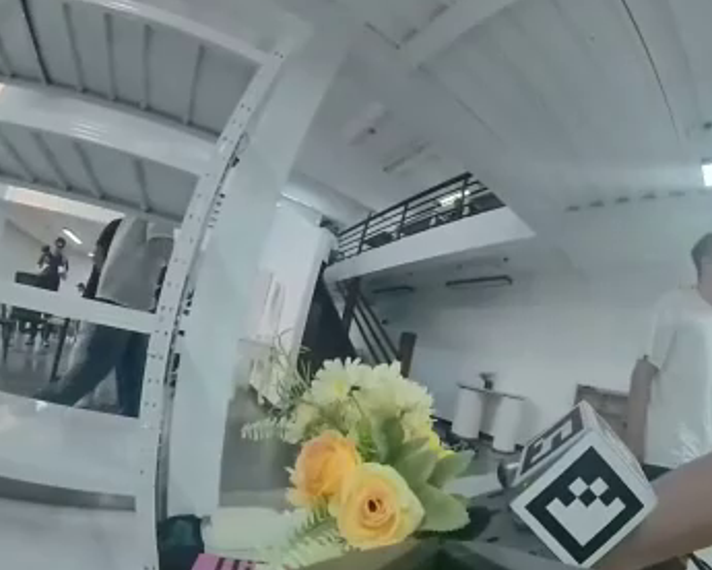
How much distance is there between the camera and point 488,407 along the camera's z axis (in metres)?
3.79

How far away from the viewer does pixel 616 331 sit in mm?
2775

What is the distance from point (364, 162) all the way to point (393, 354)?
5.39 metres

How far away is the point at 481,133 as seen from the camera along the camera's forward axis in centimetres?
221.2

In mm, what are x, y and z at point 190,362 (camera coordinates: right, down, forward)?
(-651, 266, 1189)

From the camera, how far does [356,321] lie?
5.57m

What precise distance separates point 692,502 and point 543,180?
2.93 m

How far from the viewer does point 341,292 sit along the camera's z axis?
6.32 meters

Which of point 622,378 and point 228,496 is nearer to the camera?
point 228,496

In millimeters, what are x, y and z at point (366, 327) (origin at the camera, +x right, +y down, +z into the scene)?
(157, 684, 5185)

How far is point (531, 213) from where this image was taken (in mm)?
2591

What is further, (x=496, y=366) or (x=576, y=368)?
(x=496, y=366)

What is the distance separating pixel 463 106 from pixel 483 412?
3.63 metres

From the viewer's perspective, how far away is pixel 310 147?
291.27 inches

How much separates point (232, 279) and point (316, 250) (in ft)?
7.72

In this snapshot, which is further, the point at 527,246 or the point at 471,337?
the point at 471,337

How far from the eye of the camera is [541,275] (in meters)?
3.90
